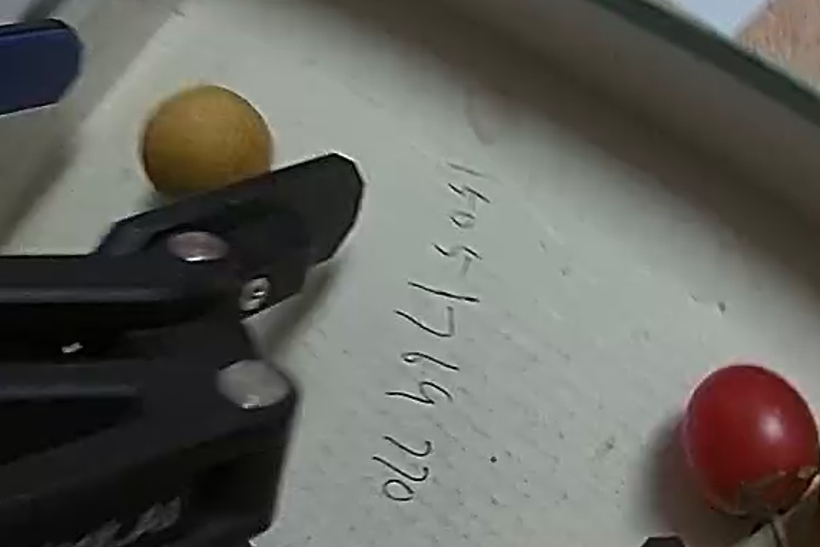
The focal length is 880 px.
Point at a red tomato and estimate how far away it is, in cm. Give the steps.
Location: (747, 433)
Opposite edges: (715, 371), (785, 510)
Size in the image = sqrt((785 - 715)^2 + (510 - 371)^2) = 156 px
True size: about 2.3 cm
Depth = focal length * true size / size in the image = 880 * 2.3 / 156 = 13.0 cm
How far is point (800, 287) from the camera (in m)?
0.144
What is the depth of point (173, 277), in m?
0.099
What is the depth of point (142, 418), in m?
0.085
